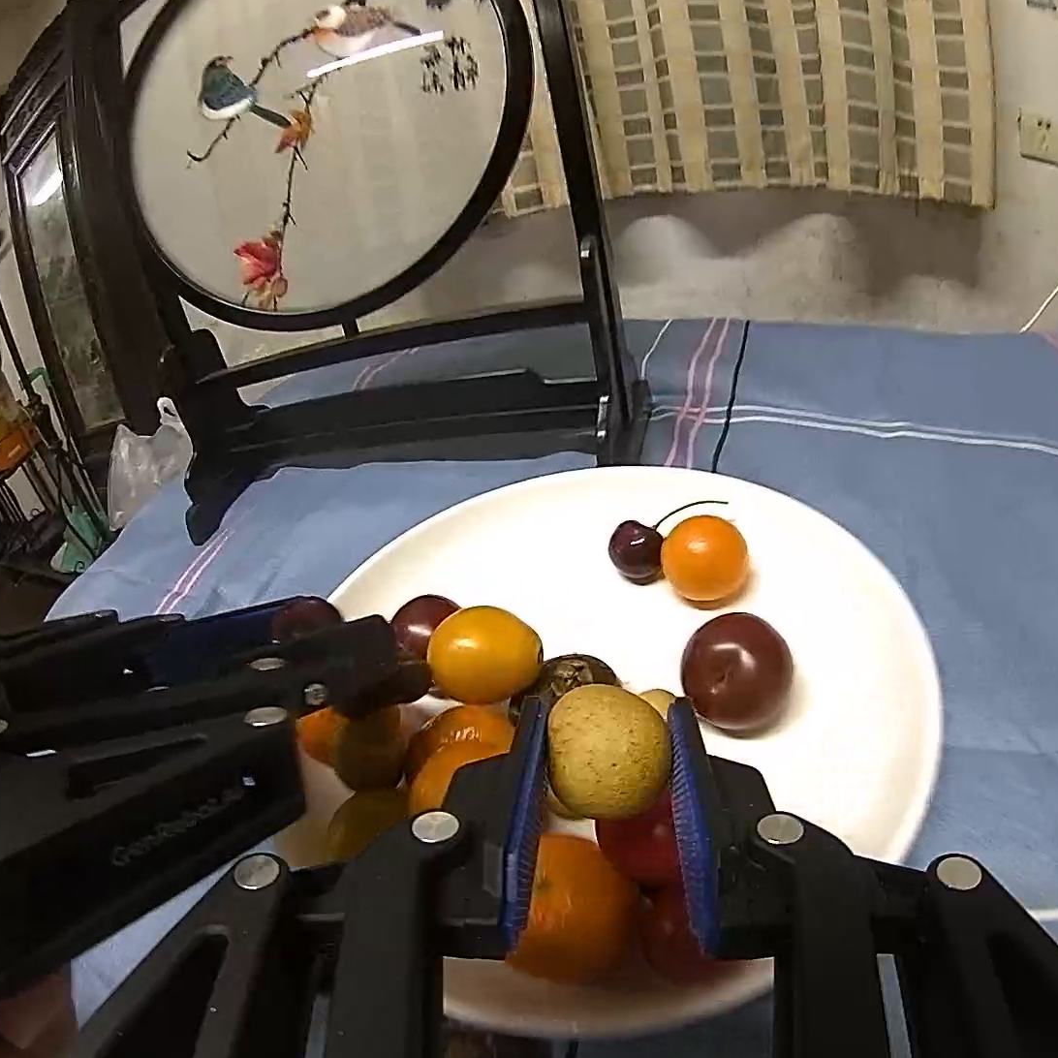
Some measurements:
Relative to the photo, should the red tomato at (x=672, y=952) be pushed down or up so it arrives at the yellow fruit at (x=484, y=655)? up
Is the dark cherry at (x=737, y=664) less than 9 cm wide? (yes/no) yes
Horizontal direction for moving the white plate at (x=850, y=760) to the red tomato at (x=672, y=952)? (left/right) left
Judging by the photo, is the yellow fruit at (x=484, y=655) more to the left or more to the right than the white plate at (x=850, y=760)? left
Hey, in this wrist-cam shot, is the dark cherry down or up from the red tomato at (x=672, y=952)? up
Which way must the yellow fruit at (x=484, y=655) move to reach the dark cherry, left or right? right
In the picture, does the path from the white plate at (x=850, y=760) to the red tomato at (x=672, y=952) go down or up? down
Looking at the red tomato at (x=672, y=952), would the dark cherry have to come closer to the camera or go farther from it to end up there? closer
